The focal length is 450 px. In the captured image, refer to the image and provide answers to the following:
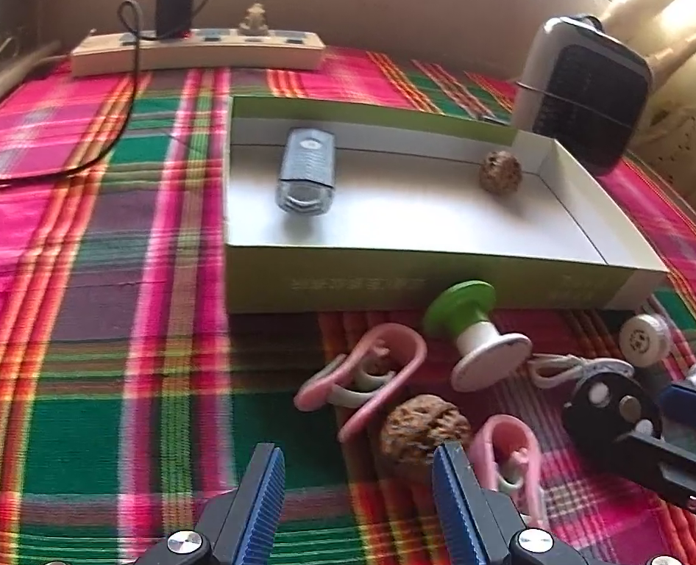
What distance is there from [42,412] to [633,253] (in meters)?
0.313

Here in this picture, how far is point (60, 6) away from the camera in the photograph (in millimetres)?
439

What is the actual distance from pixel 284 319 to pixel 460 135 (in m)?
0.195

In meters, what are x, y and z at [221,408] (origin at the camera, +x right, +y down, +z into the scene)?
(-0.044, 0.042, 0.147)

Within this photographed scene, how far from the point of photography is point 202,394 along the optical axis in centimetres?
14.9

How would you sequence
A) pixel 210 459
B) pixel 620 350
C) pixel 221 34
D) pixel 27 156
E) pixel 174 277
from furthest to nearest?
pixel 221 34 → pixel 27 156 → pixel 620 350 → pixel 174 277 → pixel 210 459

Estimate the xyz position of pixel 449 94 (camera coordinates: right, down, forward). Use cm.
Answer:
(10.8, -20.8, 45.8)

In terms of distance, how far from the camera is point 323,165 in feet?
0.747

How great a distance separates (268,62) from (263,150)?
0.193m

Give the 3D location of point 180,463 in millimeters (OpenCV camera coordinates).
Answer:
(-54, 57, 130)

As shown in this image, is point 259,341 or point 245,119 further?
point 245,119

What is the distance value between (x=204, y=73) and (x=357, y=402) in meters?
0.361

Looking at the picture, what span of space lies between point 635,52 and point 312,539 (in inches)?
16.69

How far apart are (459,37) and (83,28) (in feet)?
1.713

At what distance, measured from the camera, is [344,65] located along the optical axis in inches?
18.08

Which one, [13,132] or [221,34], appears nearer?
[13,132]

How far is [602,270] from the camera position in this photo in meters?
0.200

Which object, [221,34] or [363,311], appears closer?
[363,311]

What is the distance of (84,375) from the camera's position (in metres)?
0.144

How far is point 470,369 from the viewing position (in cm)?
15.5

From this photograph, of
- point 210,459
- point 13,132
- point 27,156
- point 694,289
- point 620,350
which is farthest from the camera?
point 694,289

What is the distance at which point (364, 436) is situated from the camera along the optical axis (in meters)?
0.150

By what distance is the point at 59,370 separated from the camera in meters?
0.143
